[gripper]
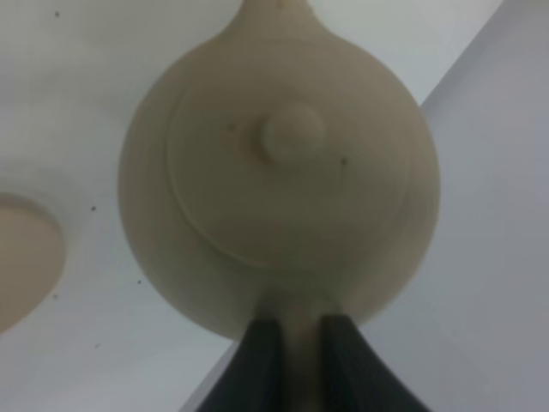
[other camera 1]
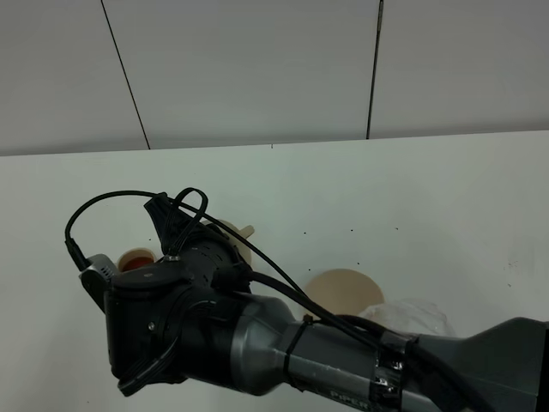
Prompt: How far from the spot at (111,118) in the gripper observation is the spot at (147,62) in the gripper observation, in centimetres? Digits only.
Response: 3.4

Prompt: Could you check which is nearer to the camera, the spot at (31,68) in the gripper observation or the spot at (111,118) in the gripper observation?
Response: spot at (31,68) in the gripper observation

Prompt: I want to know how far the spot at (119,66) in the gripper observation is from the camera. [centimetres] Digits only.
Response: 24.4

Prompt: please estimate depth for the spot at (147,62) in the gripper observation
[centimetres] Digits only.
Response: 25.1

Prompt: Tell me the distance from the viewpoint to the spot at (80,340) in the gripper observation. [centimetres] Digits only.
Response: 39.0

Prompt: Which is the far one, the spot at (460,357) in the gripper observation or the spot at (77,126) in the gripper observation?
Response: spot at (460,357) in the gripper observation

